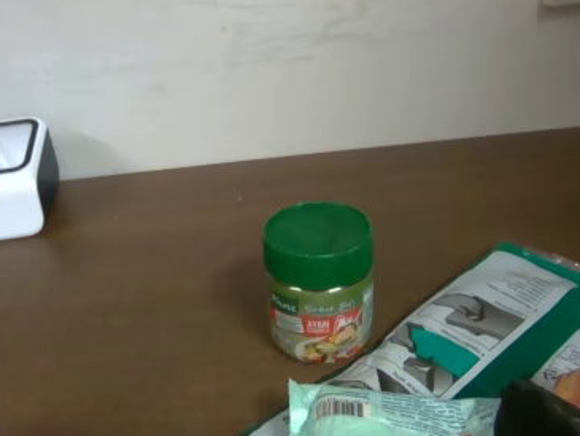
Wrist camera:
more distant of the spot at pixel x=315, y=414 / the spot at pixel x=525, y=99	spot at pixel x=525, y=99
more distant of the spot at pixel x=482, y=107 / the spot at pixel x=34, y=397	spot at pixel x=482, y=107
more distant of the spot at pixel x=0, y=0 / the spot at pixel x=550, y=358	spot at pixel x=0, y=0
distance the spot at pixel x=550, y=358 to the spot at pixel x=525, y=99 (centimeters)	39.5
